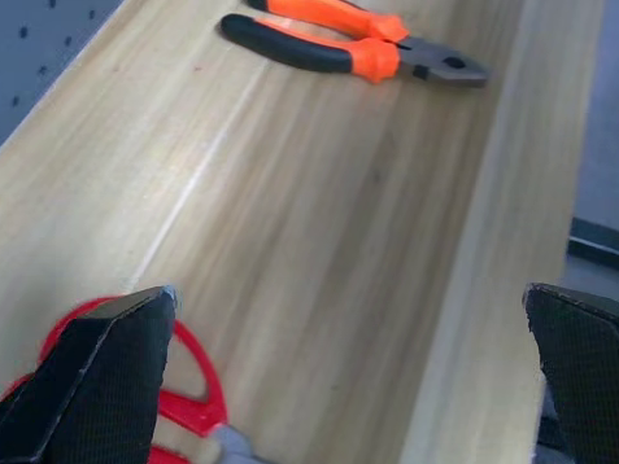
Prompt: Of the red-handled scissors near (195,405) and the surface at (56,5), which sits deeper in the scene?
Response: The surface at (56,5).

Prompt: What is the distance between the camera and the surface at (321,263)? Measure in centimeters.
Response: It's roughly 23.9 centimeters from the lens.

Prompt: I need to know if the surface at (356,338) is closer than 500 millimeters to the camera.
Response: yes

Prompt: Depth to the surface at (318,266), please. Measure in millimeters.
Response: It's 238 millimeters away.

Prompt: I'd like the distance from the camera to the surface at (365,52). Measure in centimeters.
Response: Roughly 28.9 centimeters.

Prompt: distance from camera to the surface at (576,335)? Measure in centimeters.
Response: Looks like 8.3 centimeters.

